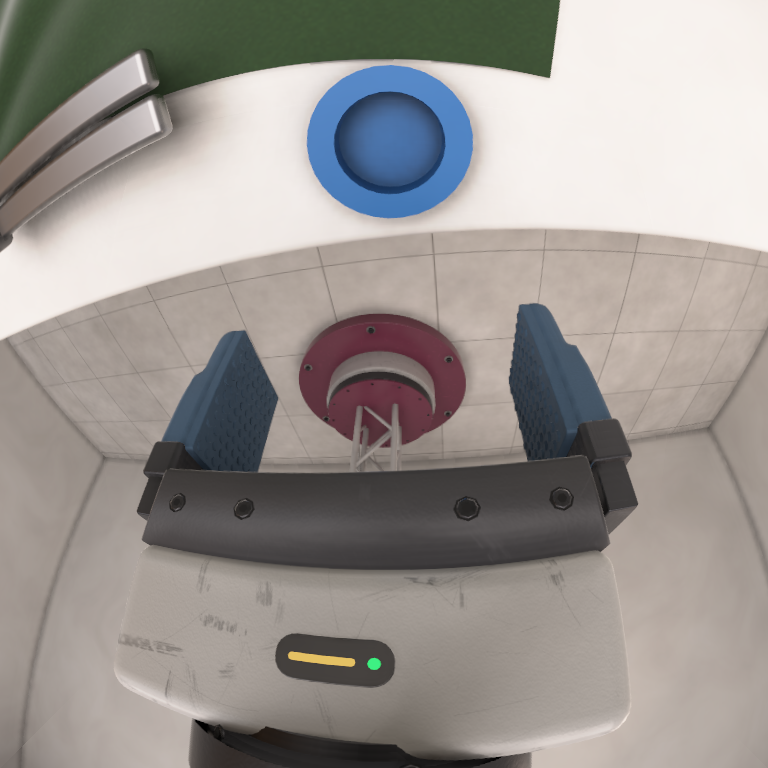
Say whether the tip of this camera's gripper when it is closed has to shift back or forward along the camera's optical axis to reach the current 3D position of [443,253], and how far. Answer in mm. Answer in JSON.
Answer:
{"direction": "forward", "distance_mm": 760}

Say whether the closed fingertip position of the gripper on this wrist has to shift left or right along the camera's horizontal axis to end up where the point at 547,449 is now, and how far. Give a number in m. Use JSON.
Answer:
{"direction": "right", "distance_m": 0.045}

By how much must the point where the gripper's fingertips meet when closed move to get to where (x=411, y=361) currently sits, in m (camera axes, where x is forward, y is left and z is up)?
(0.953, -0.083, 0.057)

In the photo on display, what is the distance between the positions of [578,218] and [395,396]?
935mm

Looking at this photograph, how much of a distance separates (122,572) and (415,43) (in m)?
2.029

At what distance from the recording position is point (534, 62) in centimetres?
7.9

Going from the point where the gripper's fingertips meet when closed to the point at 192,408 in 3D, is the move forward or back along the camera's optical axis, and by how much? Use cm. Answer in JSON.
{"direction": "back", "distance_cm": 3.4}

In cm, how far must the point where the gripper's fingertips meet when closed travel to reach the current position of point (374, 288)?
88.4

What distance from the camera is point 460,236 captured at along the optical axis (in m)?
0.853

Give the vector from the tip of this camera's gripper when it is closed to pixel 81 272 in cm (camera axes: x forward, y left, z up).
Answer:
(0.9, 16.3, 5.0)

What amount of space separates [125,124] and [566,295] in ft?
3.564

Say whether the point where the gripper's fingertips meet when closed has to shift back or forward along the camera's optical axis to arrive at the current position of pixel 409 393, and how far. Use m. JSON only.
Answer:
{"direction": "forward", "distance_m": 0.906}

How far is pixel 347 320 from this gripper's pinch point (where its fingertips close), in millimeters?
934

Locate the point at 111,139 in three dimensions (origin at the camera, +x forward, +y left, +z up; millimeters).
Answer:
(76, 90, 81)

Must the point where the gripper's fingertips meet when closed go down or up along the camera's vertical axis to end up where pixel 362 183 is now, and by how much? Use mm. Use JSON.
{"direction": "up", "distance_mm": 59}

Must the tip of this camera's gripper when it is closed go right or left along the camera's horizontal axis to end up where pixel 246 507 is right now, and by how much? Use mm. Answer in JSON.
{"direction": "left", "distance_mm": 27}

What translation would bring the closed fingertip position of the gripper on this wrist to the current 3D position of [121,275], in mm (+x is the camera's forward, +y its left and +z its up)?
(13, 132, 45)

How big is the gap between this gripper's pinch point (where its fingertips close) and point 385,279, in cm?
86.9

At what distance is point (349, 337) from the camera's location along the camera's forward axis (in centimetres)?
104.5

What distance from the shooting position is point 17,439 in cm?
116.4
